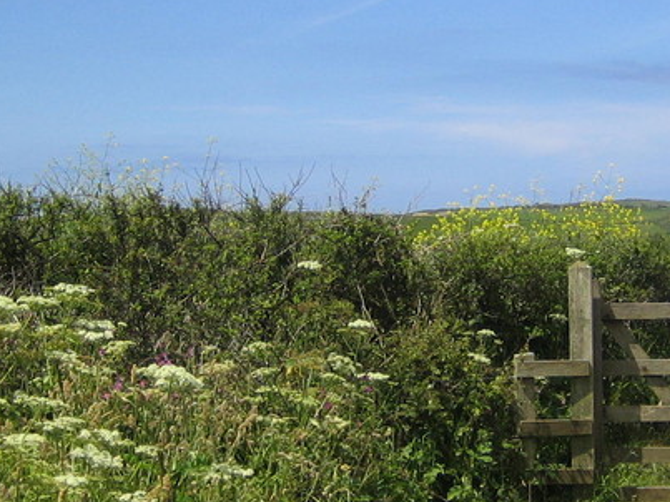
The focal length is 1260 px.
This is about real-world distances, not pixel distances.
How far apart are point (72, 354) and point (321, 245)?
4675 millimetres

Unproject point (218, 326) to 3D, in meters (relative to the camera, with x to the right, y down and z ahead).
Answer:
(-0.86, 0.56, 9.42)

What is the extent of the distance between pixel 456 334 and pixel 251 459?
392cm

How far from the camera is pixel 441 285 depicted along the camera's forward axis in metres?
10.6

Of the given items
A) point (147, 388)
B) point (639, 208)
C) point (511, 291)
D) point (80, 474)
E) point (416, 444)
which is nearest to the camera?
point (80, 474)

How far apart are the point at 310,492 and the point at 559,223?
8995mm

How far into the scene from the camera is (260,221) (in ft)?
34.9

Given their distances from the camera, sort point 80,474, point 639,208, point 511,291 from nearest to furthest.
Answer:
1. point 80,474
2. point 511,291
3. point 639,208

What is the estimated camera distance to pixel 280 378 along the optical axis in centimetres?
778

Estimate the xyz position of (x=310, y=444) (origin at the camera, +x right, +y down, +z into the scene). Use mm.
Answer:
(-135, 1070, 6951)

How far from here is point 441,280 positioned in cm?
1077

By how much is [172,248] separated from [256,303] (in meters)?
1.05

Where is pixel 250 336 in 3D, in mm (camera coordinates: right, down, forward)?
(-622, 635, 9348)

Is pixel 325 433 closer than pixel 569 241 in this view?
Yes

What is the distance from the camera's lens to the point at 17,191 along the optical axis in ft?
34.8

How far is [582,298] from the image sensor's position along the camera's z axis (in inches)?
388

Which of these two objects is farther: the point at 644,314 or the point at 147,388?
the point at 644,314

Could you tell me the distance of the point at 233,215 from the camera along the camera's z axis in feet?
35.3

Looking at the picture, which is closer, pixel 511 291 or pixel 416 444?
pixel 416 444

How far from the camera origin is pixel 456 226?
1299 centimetres

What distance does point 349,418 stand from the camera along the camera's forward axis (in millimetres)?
8017

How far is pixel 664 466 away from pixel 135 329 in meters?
4.41

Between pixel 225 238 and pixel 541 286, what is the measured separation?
2.84 metres
